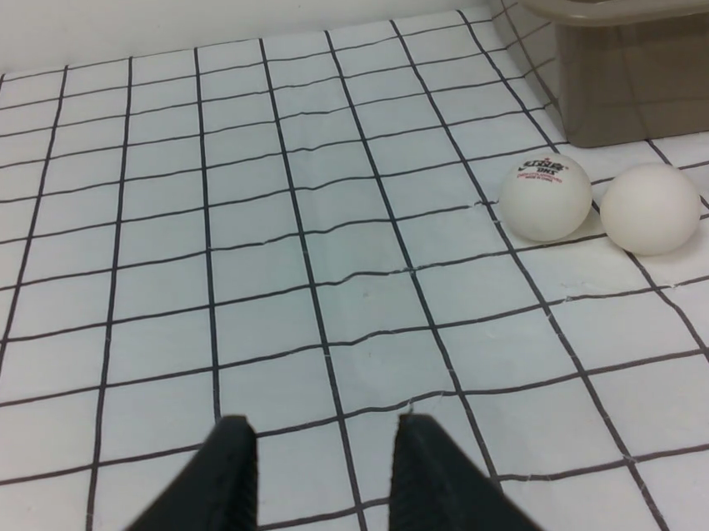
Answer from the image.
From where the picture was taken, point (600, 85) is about 372 mm away.
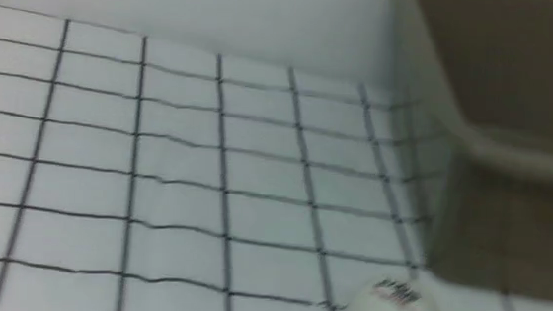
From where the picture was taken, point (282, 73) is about 585 mm away.
